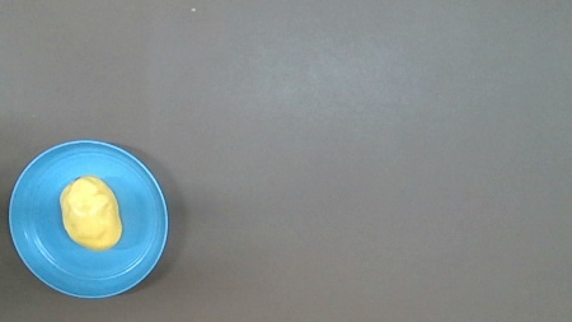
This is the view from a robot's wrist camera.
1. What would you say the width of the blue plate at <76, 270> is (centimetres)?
19.6 centimetres
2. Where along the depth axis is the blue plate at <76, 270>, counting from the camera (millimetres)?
629 millimetres
